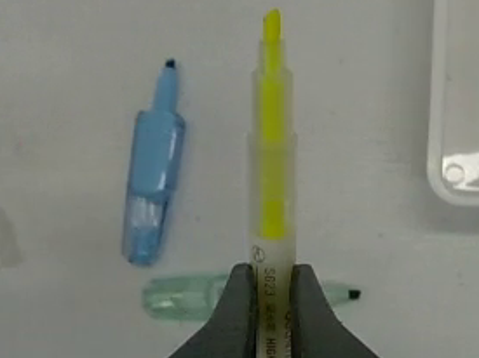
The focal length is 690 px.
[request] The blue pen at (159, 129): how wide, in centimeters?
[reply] 2.5 cm
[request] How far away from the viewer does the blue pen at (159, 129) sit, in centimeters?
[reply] 36.9 cm
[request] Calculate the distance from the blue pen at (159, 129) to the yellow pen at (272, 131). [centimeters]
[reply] 24.7 cm
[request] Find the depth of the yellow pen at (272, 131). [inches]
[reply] 5.2 in
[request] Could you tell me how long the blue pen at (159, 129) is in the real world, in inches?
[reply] 4.5 in
